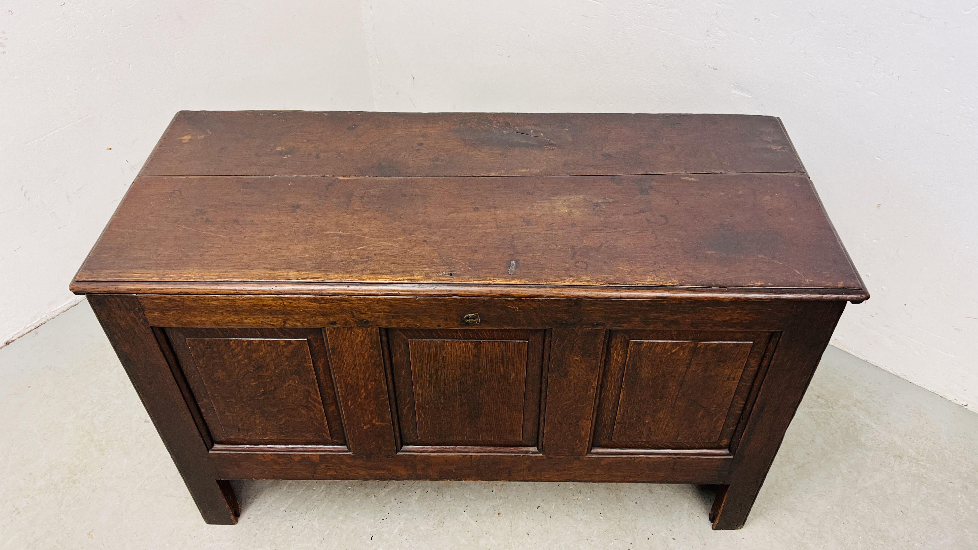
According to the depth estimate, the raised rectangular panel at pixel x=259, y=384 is 1.4 meters from the camera.
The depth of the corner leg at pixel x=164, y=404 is 1.4 meters.
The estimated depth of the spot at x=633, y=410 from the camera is 1.4 meters.
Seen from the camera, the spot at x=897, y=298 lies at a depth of 1.8 meters.
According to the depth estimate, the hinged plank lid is 1.4 meters from the camera.
